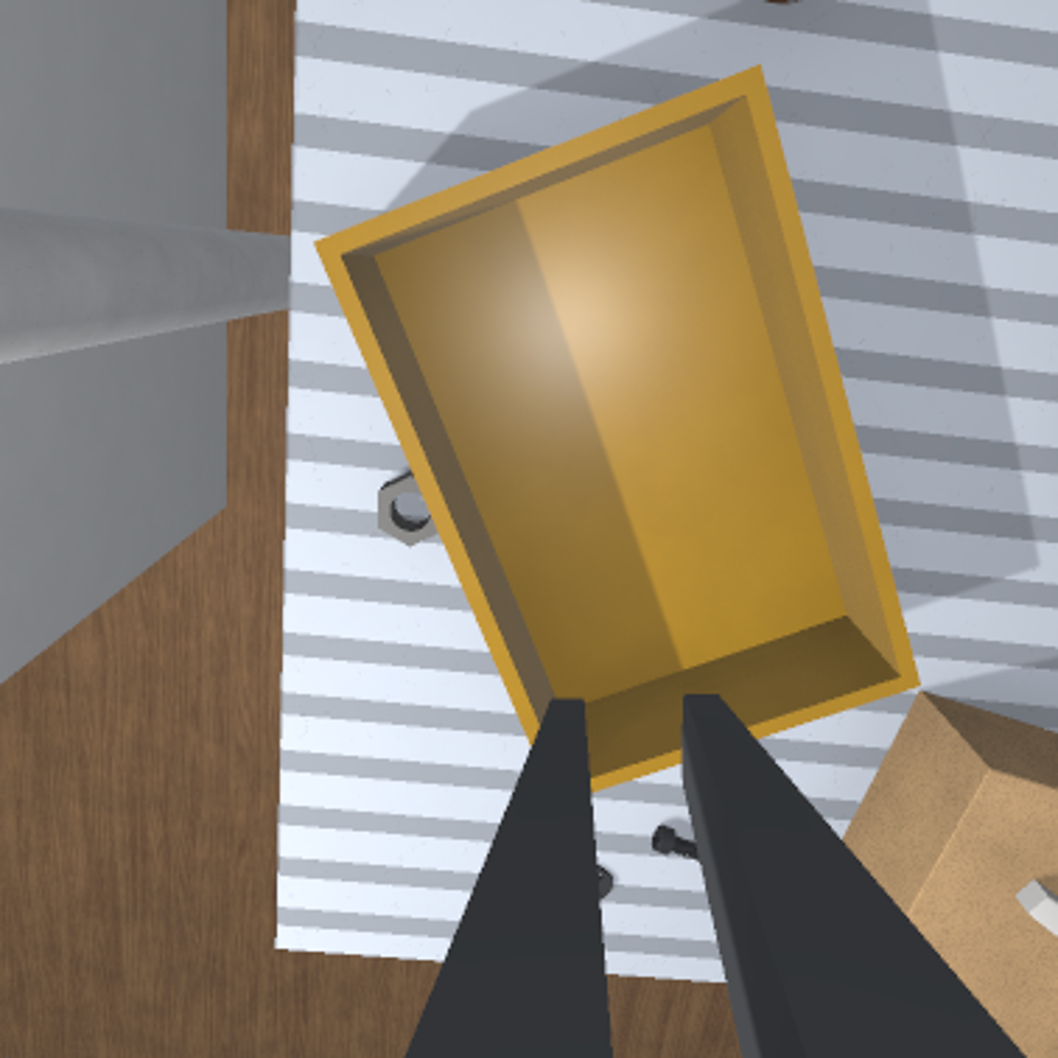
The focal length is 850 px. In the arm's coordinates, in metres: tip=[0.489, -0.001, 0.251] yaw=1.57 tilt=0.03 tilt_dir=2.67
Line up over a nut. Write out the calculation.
Nut: pixel (396, 522)
Going straight down, the gripper lands at: (565, 401)
Gap right in the picture ≈ -0.087 m
Gap up in the picture ≈ -0.056 m
Picture right, in the arm's axes = (cos(yaw), sin(yaw)) = (cos(1.57), sin(1.57)) = (0.001, 1.000)
Picture up, in the arm's axes = (-sin(yaw), cos(yaw)) = (-1.000, 0.001)
Move = gap right * picture right + gap up * picture up = -0.087 * (0.001, 1.000) + (-0.056) * (-1.000, 0.001) = (0.056, -0.087) m
Target = tip + move = (0.489, -0.001) + (0.056, -0.087) = (0.545, -0.088) m
Length of the move = sqrt(0.056^2 + (-0.087)^2) = 0.103 m
Lined up before the move (within 0.02 m)? 0.103 >= 0.02, so no
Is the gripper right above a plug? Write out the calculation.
Plug: pixel (1056, 913)
Going straight down, the gripper lands at: (565, 401)
Gap right in the picture ≈ 0.230 m
Gap up in the picture ≈ -0.242 m
Picture right, in the arm's axes = (cos(yaw), sin(yaw)) = (cos(1.57), sin(1.57)) = (0.001, 1.000)
Picture up, in the arm's axes = (-sin(yaw), cos(yaw)) = (-1.000, 0.001)
Move = gap right * picture right + gap up * picture up = 0.230 * (0.001, 1.000) + (-0.242) * (-1.000, 0.001) = (0.242, 0.230) m
Target = tip + move = (0.489, -0.001) + (0.242, 0.230) = (0.731, 0.229) m
Length of the move = sqrt(0.242^2 + 0.230^2) = 0.334 m
Lined up (within 0.02 m)? 0.334 >= 0.02, so no
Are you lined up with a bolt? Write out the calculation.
Bolt: pixel (673, 843)
Going straight down, the gripper lands at: (565, 401)
Gap right in the picture ≈ 0.055 m
Gap up in the picture ≈ -0.254 m
Picture right, in the arm's axes = (cos(yaw), sin(yaw)) = (cos(1.57), sin(1.57)) = (0.001, 1.000)
Picture up, in the arm's axes = (-sin(yaw), cos(yaw)) = (-1.000, 0.001)
Move = gap right * picture right + gap up * picture up = 0.055 * (0.001, 1.000) + (-0.254) * (-1.000, 0.001) = (0.254, 0.055) m
Target = tip + move = (0.489, -0.001) + (0.254, 0.055) = (0.743, 0.054) m
Length of the move = sqrt(0.254^2 + 0.055^2) = 0.260 m
Lined up (within 0.02 m)? 0.260 >= 0.02, so no
